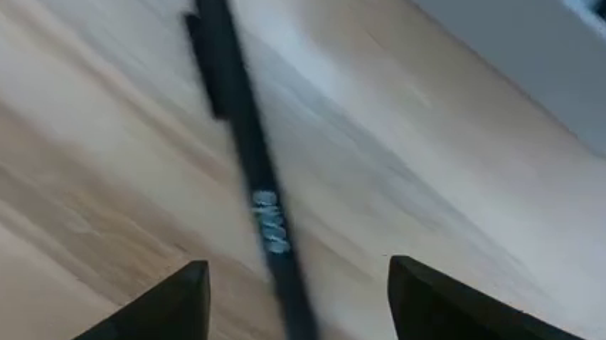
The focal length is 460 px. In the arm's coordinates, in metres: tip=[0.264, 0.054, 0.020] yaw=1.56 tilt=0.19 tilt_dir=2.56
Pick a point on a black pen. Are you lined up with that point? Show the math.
Black pen: pixel (258, 208)
Where the gripper would land: (281, 246)
Gap right in the picture: about -0.007 m
Gap up in the picture: about 0.011 m
Picture right, in the arm's axes = (cos(yaw), sin(yaw)) = (cos(1.56), sin(1.56)) = (0.011, 1.000)
Picture up, in the arm's axes = (-sin(yaw), cos(yaw)) = (-1.000, 0.011)
Move = gap right * picture right + gap up * picture up = -0.007 * (0.011, 1.000) + 0.011 * (-1.000, 0.011) = (-0.011, -0.007) m
Target = tip + move = (0.264, 0.054) + (-0.011, -0.007) = (0.253, 0.047) m
Length of the move = sqrt((-0.011)^2 + (-0.007)^2) = 0.013 m
Lined up (within 0.02 m)? 0.013 < 0.02, so yes
